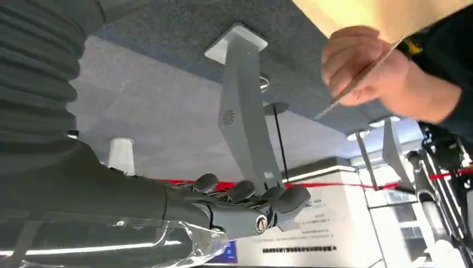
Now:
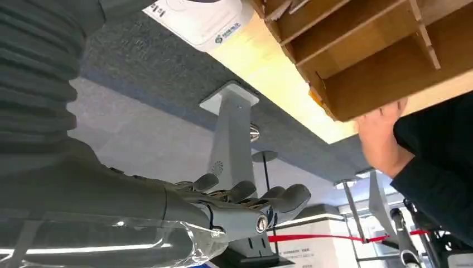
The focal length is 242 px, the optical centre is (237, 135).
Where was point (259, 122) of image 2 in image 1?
[268, 70]
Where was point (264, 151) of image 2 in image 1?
[275, 103]
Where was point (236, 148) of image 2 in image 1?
[246, 95]
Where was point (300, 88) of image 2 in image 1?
out of view
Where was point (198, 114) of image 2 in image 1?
[204, 64]
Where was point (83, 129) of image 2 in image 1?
[89, 88]
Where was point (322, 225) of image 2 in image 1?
[333, 178]
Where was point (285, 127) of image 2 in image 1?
[296, 75]
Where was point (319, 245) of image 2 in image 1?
[331, 196]
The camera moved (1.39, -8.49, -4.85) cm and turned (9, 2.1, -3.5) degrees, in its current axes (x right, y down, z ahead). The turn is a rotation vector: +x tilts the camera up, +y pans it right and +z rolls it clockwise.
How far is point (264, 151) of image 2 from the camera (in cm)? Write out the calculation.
Match in image 1: (275, 103)
Lens distortion: small
Corrected for the turn = (275, 103) rotated by (-9, -2.1, 3.5) degrees = (266, 143)
Disparity in y = 143 − 151 = -8 px, too small to triangulate
Depth by eye ≈ 262.7 cm
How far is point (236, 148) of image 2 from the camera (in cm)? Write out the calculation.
Match in image 1: (246, 95)
Lens distortion: small
Corrected for the turn = (246, 95) rotated by (-9, -2.1, 3.5) degrees = (238, 134)
Disparity in y = 134 − 148 = -14 px
Pixels from centre = 134 − 135 = -1 px
Depth = (focal length × move down − pixels from centre × move ahead) / disparity = (242 × (-8.49) − (-1) × (-4.85)) / (-14) = (-2054.58 − 4.85) / (-14) = -2059.43 / (-14) = 147.1 cm
